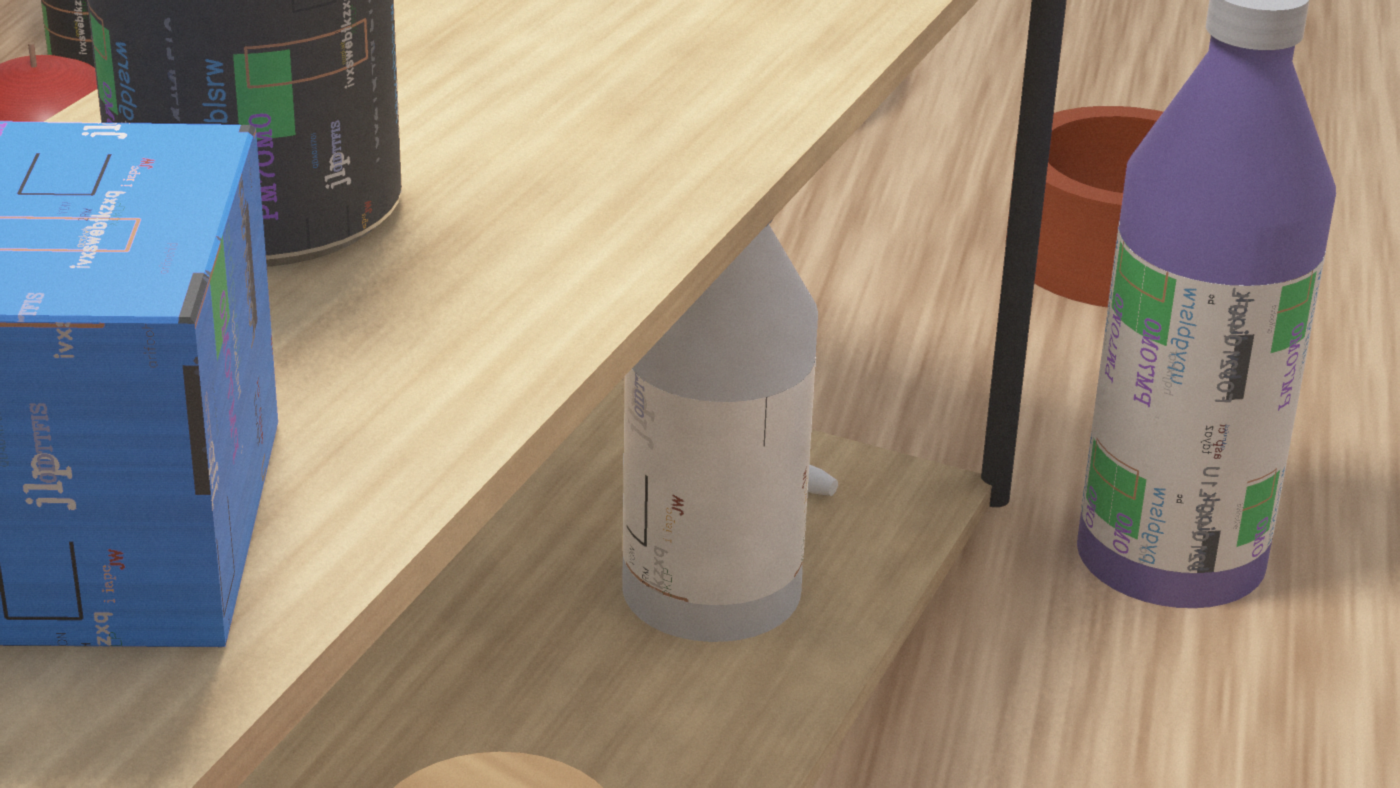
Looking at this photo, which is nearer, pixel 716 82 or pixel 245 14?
pixel 245 14

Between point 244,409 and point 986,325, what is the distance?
58.9cm

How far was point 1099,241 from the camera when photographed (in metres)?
0.987

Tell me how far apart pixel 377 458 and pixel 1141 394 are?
384mm

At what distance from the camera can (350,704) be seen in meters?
0.753

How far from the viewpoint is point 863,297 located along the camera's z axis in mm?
1003

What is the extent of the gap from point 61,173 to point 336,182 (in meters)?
0.108

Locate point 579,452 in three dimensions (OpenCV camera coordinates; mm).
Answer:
(-44, 21, 879)

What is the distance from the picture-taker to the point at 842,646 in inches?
30.90

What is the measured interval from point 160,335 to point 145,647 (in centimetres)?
6.3

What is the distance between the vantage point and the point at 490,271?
53.3cm

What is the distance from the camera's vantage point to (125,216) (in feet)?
1.343

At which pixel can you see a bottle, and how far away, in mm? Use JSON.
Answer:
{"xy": [722, 455], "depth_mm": 747}

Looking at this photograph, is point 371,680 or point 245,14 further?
point 371,680

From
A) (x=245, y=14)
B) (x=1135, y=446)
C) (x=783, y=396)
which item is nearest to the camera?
(x=245, y=14)

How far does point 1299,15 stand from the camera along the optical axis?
0.733 metres

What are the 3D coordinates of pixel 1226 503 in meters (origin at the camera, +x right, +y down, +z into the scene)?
(0.176, 0.037, 0.802)

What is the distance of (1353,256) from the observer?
1.046 meters
